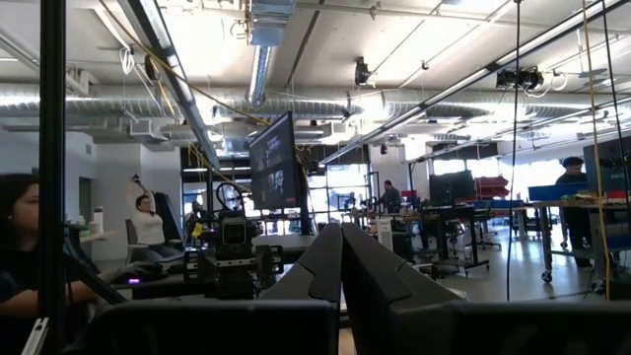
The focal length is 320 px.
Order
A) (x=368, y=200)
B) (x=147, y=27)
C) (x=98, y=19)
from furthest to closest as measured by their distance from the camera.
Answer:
(x=368, y=200) → (x=98, y=19) → (x=147, y=27)

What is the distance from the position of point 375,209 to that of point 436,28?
109.39 inches

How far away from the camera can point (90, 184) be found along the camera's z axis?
4.773 metres

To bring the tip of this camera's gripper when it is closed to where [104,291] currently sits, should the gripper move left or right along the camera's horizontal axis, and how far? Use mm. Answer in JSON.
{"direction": "left", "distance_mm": 444}

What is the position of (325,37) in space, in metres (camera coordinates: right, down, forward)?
(0.150, -1.534, 3.469)

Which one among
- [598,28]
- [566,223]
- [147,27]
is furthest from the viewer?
[566,223]

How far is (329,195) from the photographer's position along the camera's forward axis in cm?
528.3

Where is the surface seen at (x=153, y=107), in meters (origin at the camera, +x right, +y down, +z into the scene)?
(-2.026, -0.910, 4.068)

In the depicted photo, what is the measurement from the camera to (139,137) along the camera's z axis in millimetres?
4855

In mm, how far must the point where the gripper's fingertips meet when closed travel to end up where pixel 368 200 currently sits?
5202

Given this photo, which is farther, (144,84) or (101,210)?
(144,84)

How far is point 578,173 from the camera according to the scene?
382.0 cm

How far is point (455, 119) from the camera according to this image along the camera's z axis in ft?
17.212

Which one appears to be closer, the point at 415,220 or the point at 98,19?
the point at 98,19

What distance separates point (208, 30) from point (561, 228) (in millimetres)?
4590

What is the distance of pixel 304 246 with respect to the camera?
3.945ft

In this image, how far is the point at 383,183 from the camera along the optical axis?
5.442 metres

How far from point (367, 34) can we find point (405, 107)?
1.653 metres

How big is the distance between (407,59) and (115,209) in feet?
15.282

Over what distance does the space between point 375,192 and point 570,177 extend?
260.6 centimetres

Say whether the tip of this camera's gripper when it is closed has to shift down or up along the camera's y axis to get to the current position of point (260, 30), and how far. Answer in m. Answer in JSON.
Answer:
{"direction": "up", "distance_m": 1.279}

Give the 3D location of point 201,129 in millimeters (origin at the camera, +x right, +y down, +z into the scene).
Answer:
(-1403, -630, 4066)

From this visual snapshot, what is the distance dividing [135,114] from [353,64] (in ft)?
9.524

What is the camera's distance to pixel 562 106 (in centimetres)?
492.8

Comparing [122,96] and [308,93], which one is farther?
[308,93]

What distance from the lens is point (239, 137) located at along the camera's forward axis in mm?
4977

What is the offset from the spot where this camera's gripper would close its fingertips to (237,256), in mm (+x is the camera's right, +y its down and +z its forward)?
(-152, 128, 497)
